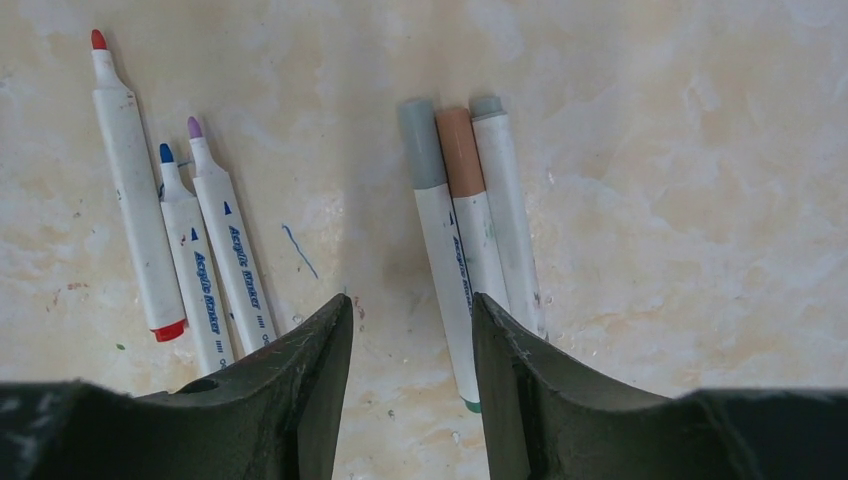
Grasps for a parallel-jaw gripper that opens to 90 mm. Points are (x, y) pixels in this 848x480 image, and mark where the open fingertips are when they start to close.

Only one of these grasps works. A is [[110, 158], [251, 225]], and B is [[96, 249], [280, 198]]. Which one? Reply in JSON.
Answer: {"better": "B", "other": "finger_hits_object"}

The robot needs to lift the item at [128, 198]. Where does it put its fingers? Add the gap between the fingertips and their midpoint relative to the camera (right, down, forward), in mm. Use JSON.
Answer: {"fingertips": [[116, 250], [259, 205]], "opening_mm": 59, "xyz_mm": [-89, -6, 162]}

